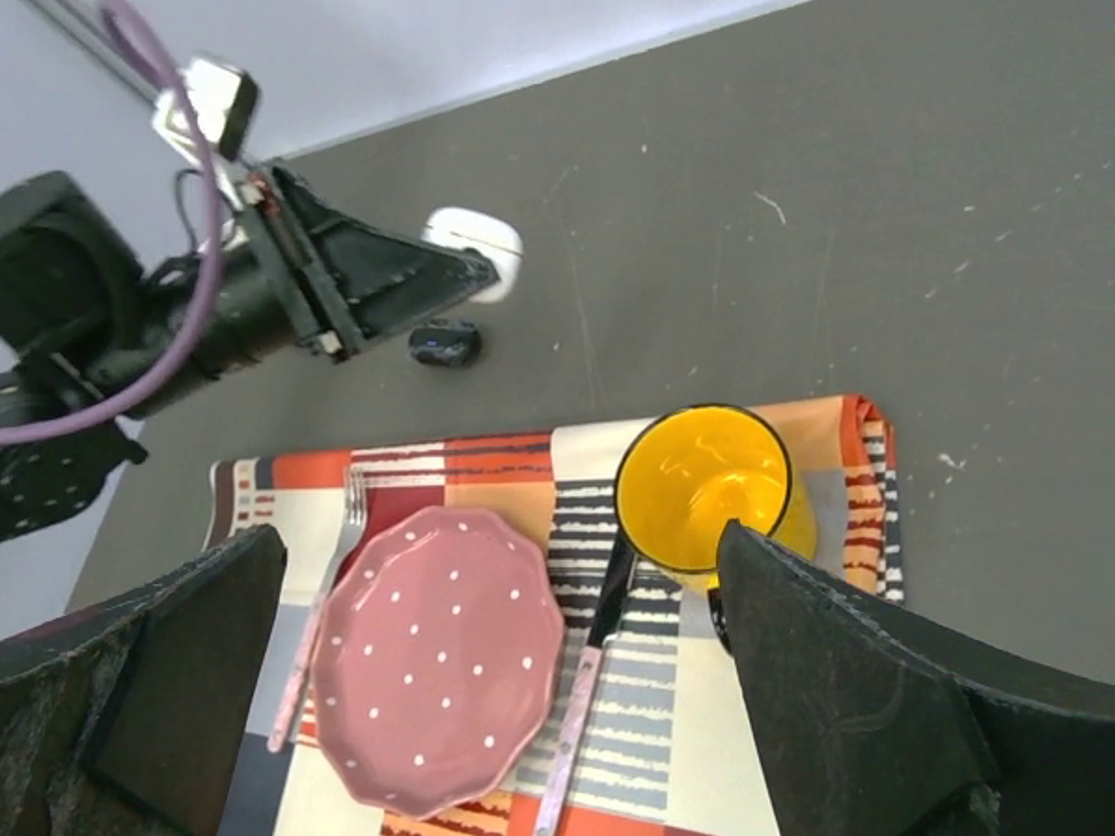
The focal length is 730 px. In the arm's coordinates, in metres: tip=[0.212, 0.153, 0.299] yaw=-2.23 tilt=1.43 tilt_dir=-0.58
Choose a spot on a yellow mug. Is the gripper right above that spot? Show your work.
Yellow mug: at (711, 463)
Going straight down, the gripper lands at: (788, 735)
Offset right in the image ≈ -0.010 m
Offset up in the image ≈ 0.140 m
Image right, in the arm's axes = (cos(yaw), sin(yaw)) = (cos(-2.23), sin(-2.23)) = (-0.612, -0.790)
Image up, in the arm's axes = (-sin(yaw), cos(yaw)) = (0.790, -0.612)
Move = offset right × image right + offset up × image up = -0.010 × (-0.612, -0.790) + 0.140 × (0.790, -0.612) = (0.117, -0.078) m
Target = tip + move = (0.212, 0.153) + (0.117, -0.078) = (0.329, 0.075) m
Length of the move = √(0.117² + (-0.078)²) = 0.141 m
Lined up (within 0.02 m)? 0.141 ≥ 0.02, so no
